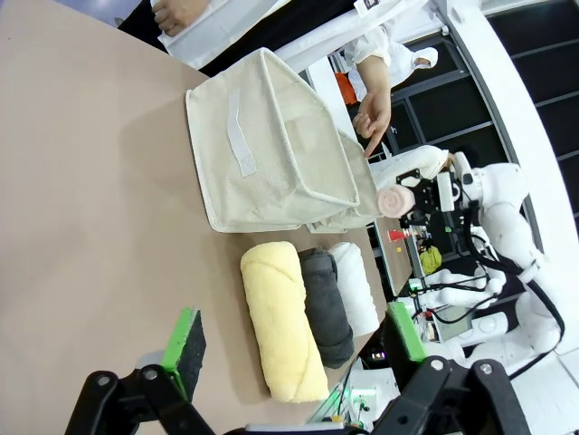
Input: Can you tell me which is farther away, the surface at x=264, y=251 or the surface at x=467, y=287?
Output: My answer is the surface at x=467, y=287.
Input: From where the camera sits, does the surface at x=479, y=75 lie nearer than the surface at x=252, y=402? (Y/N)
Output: N
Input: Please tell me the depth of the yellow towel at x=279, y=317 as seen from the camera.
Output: Roughly 40.0 centimeters from the viewpoint.
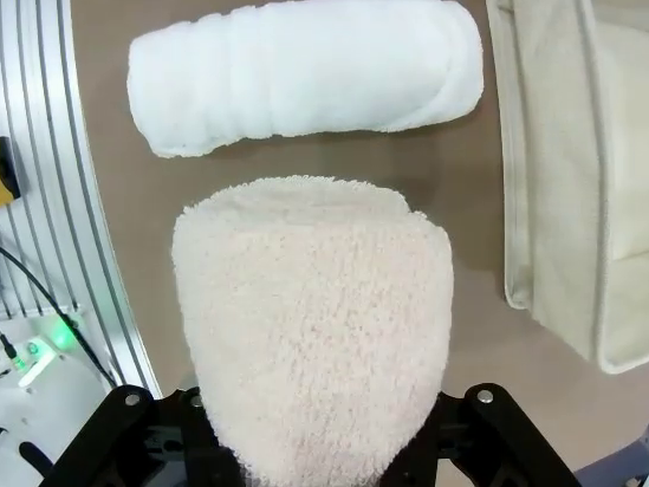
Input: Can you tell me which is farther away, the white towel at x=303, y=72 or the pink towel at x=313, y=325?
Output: My answer is the white towel.
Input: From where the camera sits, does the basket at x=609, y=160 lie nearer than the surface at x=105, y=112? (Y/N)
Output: Y
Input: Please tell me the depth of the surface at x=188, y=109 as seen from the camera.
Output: Roughly 21.4 centimeters from the viewpoint.
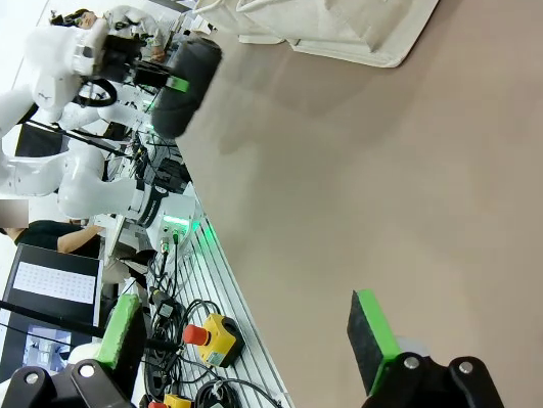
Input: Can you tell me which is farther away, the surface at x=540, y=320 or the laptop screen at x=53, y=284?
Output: My answer is the laptop screen at x=53, y=284.
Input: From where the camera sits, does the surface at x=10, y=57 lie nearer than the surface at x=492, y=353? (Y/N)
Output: N
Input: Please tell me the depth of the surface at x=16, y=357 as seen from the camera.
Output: Roughly 88.4 centimeters from the viewpoint.
